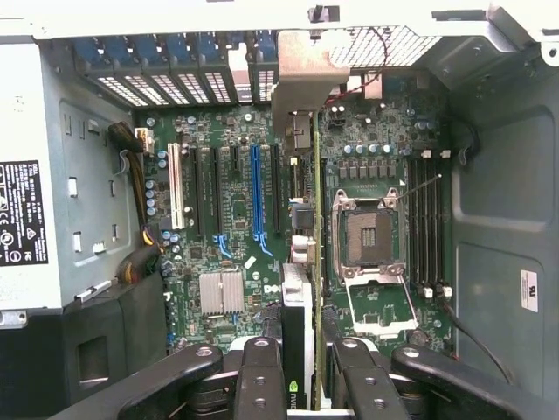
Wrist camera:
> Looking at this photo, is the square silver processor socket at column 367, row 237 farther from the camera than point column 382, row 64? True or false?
true
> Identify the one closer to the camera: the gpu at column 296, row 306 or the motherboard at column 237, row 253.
the gpu
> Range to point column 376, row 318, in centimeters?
approximately 37.2 cm
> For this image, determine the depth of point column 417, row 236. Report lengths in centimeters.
approximately 36.8 cm
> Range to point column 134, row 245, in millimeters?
approximately 340 mm
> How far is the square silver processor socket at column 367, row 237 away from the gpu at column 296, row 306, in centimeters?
approximately 25.3 cm
